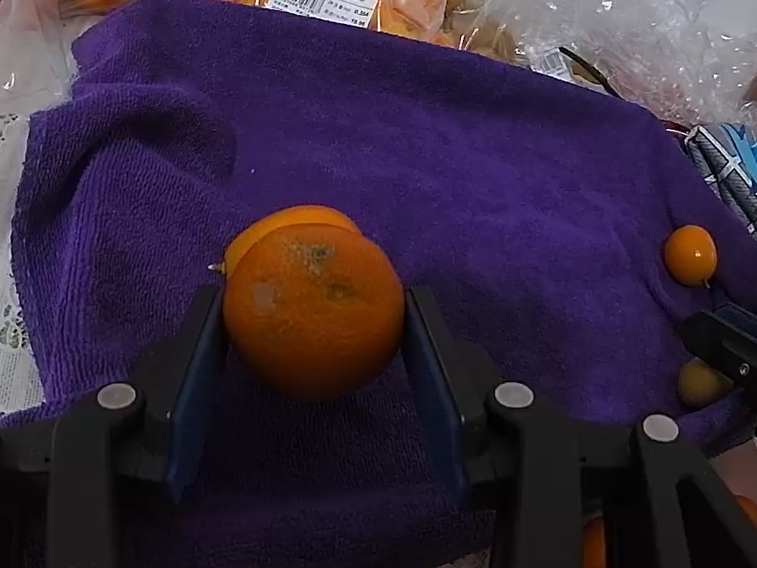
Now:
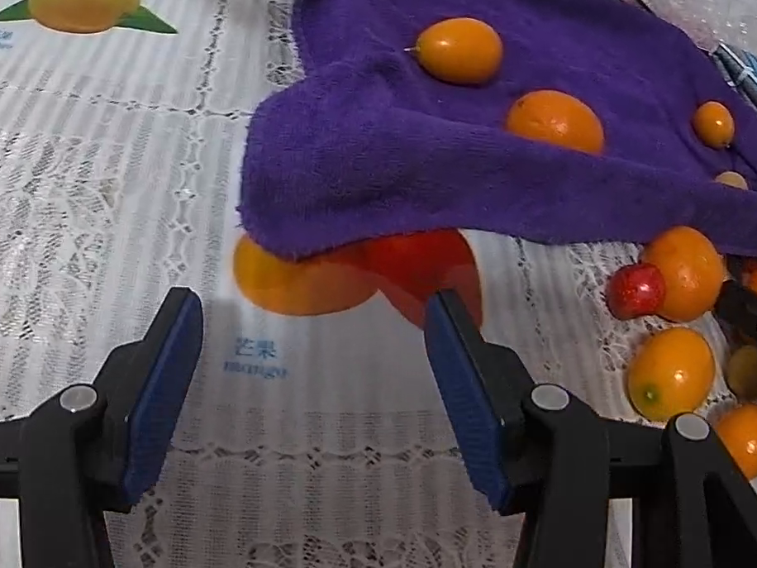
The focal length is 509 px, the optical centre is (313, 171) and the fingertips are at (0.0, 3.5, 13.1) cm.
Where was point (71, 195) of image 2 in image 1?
out of view
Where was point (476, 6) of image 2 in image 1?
[365, 126]
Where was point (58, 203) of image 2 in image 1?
out of view
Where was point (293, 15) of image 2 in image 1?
[17, 249]
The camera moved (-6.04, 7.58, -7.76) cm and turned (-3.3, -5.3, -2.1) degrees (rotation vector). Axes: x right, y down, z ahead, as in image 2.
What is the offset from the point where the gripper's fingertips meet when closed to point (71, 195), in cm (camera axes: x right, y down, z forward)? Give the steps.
Match in image 1: out of view, so can't triangulate
Depth ≈ 14.8 cm
Right of the camera ≈ -7.7 cm
Down from the camera ≈ 0.8 cm
Offset = (right, down, depth) - fingertips = (-7.7, 0.8, 14.8) - (0.0, 3.5, 13.1) = (-7.7, -2.7, 1.7) cm
Would closing now pinch that exact spot? no
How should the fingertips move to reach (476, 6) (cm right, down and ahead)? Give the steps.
Match in image 1: (365, 126)
Lens distortion: too large to triangulate
Depth ≈ 31.1 cm
Right of the camera ≈ 10.8 cm
Down from the camera ≈ -10.9 cm
Offset = (right, down, depth) - fingertips = (10.8, -10.9, 31.1) - (0.0, 3.5, 13.1) = (10.8, -14.4, 18.0) cm
Would closing now pinch that exact spot? no
